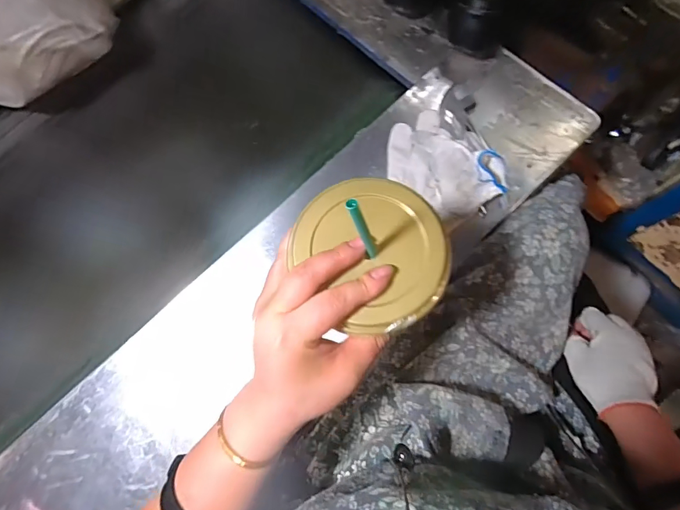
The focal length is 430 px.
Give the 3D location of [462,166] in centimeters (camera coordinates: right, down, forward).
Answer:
(15.7, -11.4, 53.8)

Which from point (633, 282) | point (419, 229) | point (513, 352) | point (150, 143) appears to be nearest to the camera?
point (419, 229)

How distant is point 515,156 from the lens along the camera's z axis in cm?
56.8

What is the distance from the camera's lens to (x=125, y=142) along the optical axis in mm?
755

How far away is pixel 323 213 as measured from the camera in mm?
307

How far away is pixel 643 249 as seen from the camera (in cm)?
98.5

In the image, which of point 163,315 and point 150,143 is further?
point 150,143

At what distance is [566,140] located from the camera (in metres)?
0.554

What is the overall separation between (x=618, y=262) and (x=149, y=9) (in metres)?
1.157

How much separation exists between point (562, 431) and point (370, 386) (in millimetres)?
215

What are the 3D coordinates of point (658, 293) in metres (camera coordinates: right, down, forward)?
(0.803, 0.098, 1.043)

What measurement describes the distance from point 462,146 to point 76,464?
2.038 ft

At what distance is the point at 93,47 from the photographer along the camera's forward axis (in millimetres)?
608

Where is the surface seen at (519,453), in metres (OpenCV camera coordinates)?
(0.169, 0.187, 0.394)

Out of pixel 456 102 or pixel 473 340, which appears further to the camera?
pixel 456 102

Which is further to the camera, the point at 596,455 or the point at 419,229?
the point at 596,455

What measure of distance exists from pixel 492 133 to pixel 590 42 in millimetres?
290

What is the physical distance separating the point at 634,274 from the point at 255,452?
1.075 m

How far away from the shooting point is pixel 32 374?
0.692 m

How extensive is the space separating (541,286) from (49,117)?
791mm

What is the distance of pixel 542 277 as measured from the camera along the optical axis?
0.483 metres

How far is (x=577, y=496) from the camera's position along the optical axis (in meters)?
0.375

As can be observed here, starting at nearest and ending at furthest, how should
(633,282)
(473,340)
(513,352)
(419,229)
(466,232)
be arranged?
(419,229), (473,340), (513,352), (466,232), (633,282)
